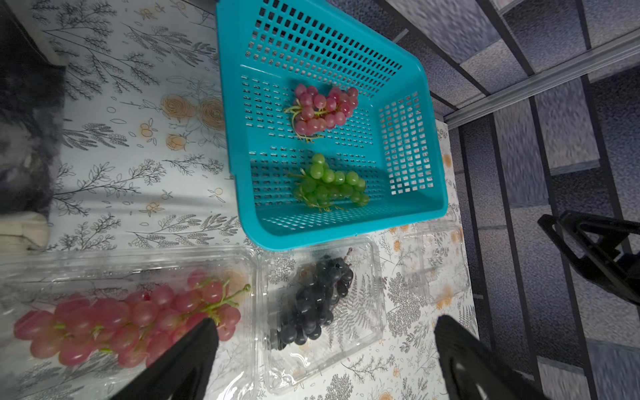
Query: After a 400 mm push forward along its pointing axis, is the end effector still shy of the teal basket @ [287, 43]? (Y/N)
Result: N
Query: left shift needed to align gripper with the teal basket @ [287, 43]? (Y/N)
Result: Y
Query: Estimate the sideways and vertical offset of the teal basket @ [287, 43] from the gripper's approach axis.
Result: 47 mm to the left, 125 mm up
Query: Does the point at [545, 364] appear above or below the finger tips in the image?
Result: below
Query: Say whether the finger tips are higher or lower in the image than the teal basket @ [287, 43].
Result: lower
